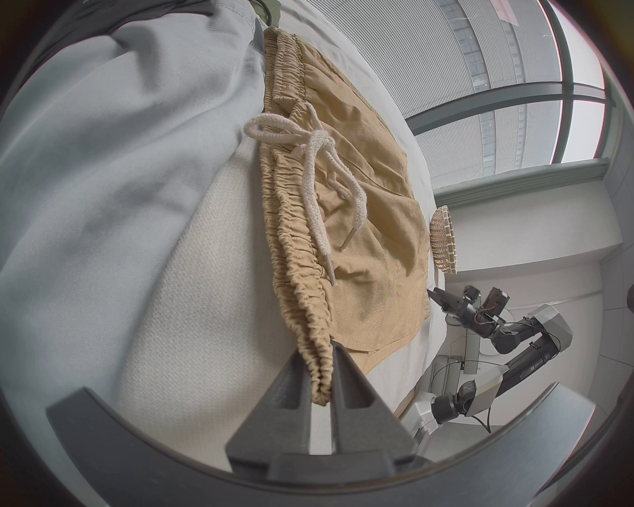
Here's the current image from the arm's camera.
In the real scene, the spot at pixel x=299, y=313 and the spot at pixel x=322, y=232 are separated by 4.5 centimetres, point to point.
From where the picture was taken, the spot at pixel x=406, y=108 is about 95.7 centimetres away.
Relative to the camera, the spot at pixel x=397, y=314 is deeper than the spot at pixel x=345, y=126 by 8.5 centimetres.
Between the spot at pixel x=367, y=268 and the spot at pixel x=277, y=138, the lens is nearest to the spot at pixel x=277, y=138.
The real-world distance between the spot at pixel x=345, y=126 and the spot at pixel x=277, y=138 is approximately 9.3 centimetres.
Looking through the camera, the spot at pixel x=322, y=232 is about 9.5 centimetres away.
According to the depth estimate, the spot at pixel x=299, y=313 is 8.0 centimetres from the camera.
